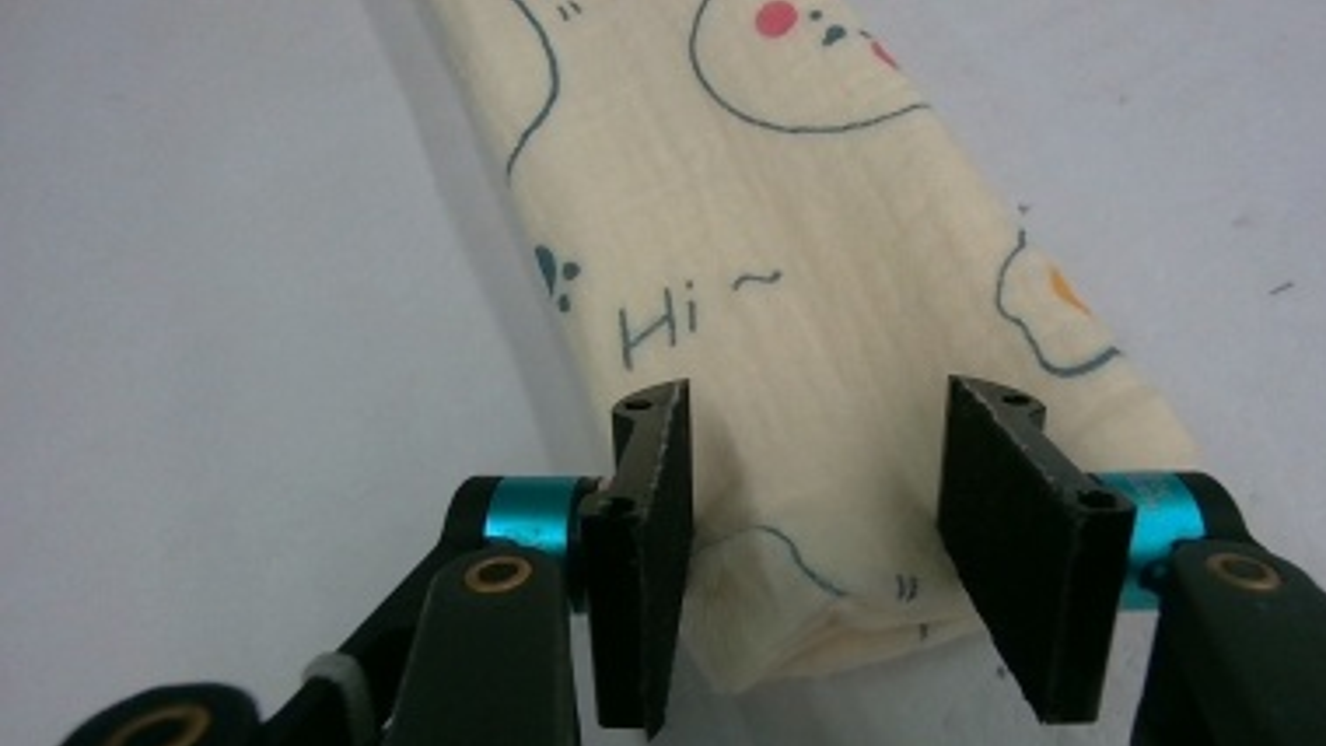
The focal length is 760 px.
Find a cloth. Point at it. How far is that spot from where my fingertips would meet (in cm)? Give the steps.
Where the fingertips would meet: pixel (801, 460), depth ≈ 11.2 cm
Cloth: pixel (785, 257), depth ≈ 12.3 cm
Ahead = object depth − fingertip depth = 12.3 − 11.2 = 1.1 cm
Right of the fingertips ≈ -0.2 cm
Down from the fingertips ≈ -3.2 cm
Straight-line distance = √(ahead² + right² + down²) = √(1.1² + (-0.2)² + (-3.2)²) = 3.4 cm
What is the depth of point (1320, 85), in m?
0.148
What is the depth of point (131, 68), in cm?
18.0
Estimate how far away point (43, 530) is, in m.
0.125
